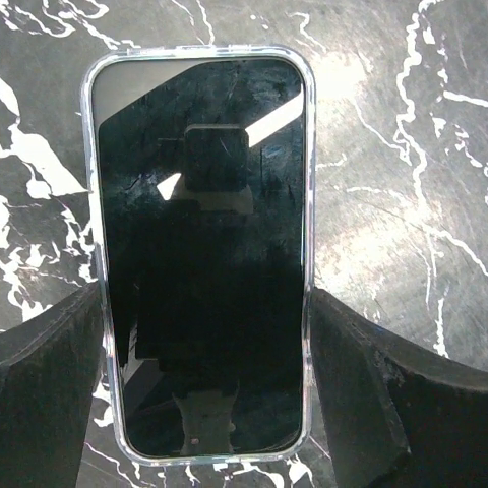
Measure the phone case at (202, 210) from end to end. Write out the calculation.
True size ≈ 14.9 cm
Opposite edges: (195, 46), (215, 463)
Size in the image = √((215 - 195)² + (463 - 46)²) = 417 px
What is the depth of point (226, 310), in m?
0.141
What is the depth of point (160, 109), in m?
0.129
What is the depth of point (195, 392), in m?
0.146
